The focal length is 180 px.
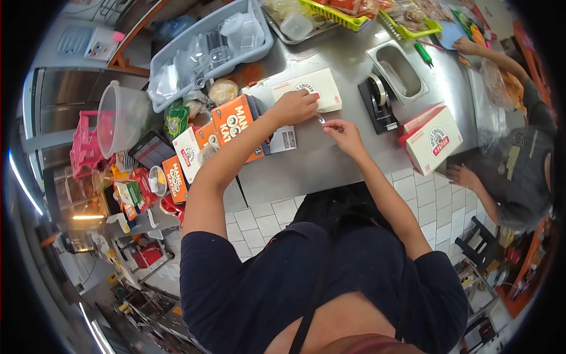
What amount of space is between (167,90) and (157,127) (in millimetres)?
185

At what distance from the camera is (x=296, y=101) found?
0.39 m

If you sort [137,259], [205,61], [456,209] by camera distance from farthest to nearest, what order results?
[137,259]
[456,209]
[205,61]

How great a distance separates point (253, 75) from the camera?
52.9 centimetres

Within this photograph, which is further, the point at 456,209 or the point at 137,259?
the point at 137,259

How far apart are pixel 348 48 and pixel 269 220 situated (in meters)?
1.34

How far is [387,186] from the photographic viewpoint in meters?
0.35

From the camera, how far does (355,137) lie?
38.5 centimetres

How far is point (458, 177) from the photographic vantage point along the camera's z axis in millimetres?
447

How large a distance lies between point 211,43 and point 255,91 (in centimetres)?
27.8

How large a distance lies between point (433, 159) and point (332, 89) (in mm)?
326

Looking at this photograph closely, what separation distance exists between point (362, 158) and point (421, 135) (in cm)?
17.6

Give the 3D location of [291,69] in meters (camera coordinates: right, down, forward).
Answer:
(0.013, -0.326, 0.508)

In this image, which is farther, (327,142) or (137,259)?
(137,259)

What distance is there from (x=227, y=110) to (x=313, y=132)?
0.28m

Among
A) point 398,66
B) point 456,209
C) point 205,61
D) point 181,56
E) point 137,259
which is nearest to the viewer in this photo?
point 398,66

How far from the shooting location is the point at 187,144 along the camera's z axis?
55.5 cm

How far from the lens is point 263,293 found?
0.591ft

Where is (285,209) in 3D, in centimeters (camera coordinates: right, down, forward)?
(-1.3, 27.5, 136.2)

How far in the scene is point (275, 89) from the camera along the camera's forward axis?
0.47 m

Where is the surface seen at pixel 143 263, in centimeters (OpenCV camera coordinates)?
(-206.8, 128.9, 173.6)

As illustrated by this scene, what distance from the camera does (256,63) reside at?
1.695ft
